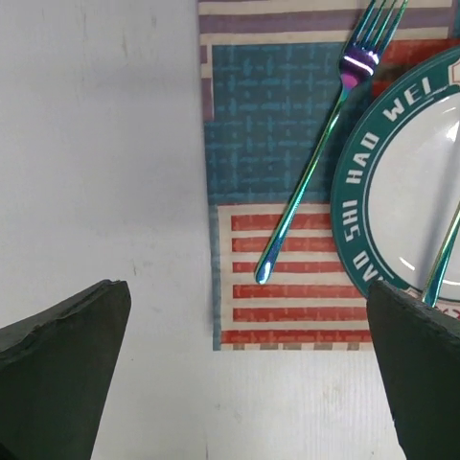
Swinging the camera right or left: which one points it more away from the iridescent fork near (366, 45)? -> Left
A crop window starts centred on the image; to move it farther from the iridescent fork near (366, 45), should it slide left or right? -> Left
